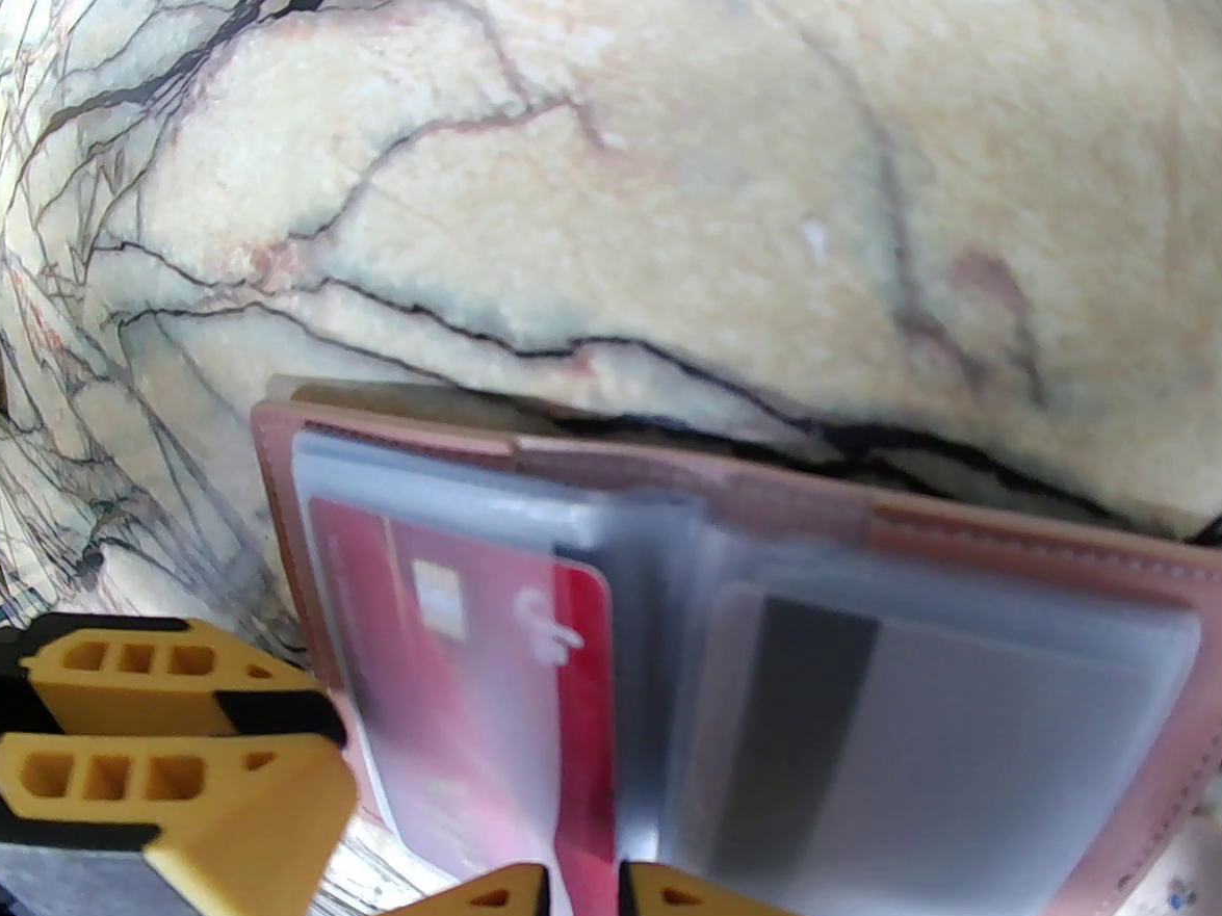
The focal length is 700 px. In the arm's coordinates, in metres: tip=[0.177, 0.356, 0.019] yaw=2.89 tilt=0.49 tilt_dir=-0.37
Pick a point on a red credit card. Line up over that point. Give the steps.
Red credit card: pixel (582, 721)
Spot straight below the gripper: (616, 821)
Offset right in the picture: about -0.006 m
Offset up in the picture: about 0.018 m
Picture right, in the arm's axes = (cos(yaw), sin(yaw)) = (cos(2.89), sin(2.89)) = (-0.969, 0.249)
Picture up, in the arm's axes = (-sin(yaw), cos(yaw)) = (-0.249, -0.969)
Move = offset right * picture right + offset up * picture up = -0.006 * (-0.969, 0.249) + 0.018 * (-0.249, -0.969) = (0.001, -0.019) m
New position = tip + move = (0.177, 0.356) + (0.001, -0.019) = (0.178, 0.337) m
Length of the move = sqrt(0.001^2 + (-0.019)^2) = 0.019 m
Lined up already (within 0.02 m)? 0.019 < 0.02, so yes
